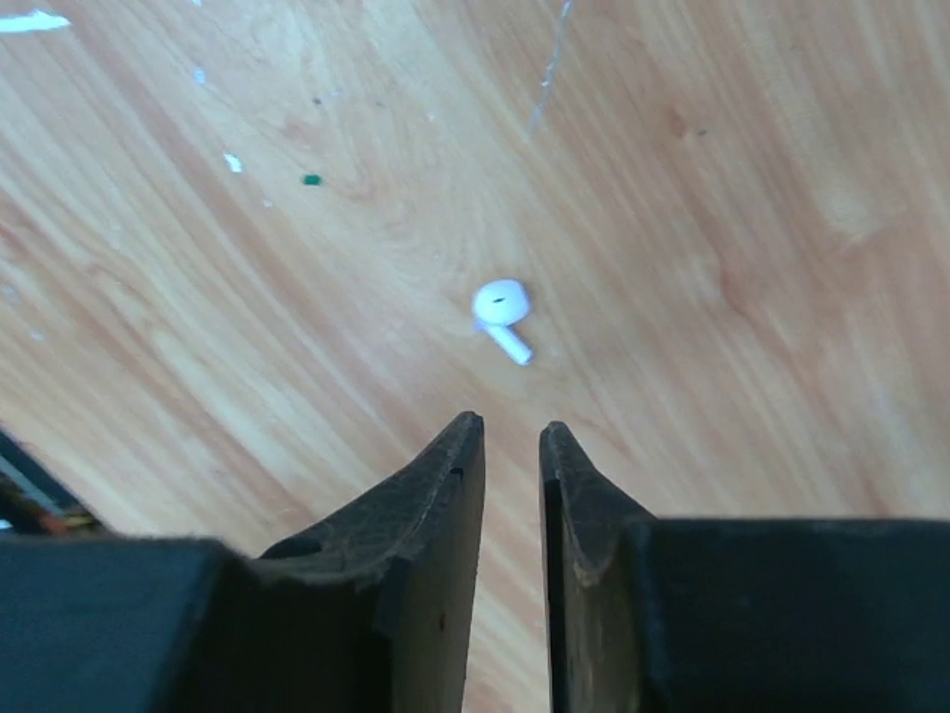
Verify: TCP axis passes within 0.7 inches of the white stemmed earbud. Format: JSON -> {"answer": false}
